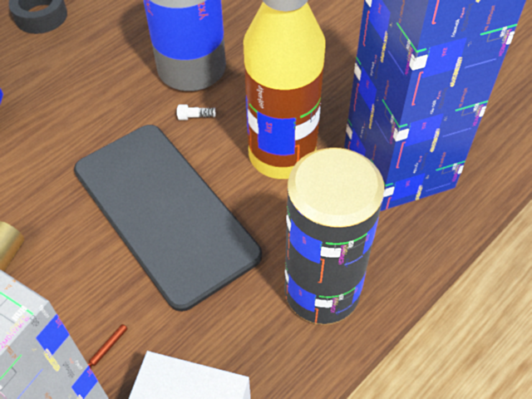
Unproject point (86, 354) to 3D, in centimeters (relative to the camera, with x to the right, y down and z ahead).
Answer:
(-12.1, 10.4, 45.8)

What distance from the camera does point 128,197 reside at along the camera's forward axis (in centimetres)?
52.1

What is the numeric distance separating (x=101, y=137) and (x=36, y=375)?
0.31m

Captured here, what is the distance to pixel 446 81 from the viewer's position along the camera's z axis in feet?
1.37

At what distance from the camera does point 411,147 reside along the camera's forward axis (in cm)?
46.3

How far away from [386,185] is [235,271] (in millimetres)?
125

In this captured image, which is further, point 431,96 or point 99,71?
point 99,71

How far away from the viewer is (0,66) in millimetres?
614

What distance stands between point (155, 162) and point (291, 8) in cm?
18.3

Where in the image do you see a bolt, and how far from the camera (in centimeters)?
(194, 112), 56.8 centimeters

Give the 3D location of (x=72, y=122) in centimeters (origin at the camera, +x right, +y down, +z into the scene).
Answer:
(-16.3, -6.5, 57.5)

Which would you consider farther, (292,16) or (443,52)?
(292,16)

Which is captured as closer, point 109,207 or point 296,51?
point 296,51

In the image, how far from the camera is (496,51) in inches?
16.18

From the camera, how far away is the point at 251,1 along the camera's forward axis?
0.66 m

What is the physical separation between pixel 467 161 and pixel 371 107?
0.391 ft

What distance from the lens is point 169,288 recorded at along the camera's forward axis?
1.562 ft

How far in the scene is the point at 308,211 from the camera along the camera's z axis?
0.36 meters
